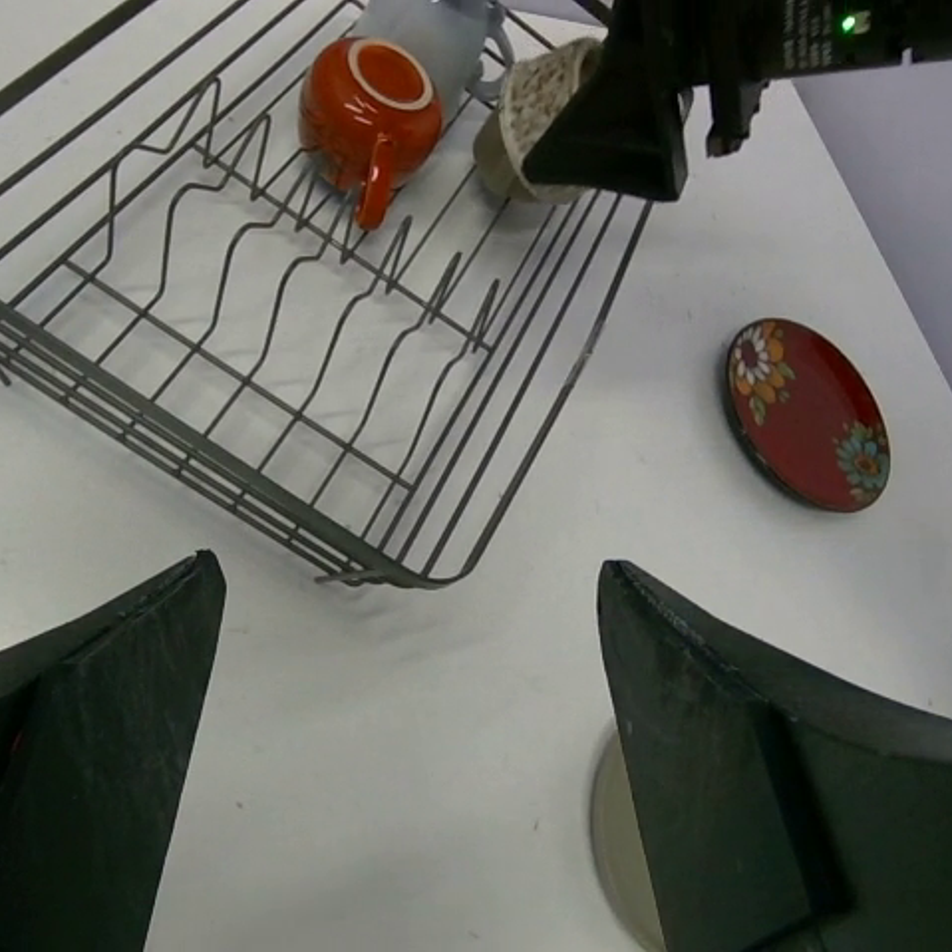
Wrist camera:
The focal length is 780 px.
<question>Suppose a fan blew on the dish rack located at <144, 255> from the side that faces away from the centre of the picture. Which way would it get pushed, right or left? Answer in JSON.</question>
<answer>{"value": "right"}</answer>
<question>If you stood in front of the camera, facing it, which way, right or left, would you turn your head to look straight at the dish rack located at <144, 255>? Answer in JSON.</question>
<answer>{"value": "right"}</answer>
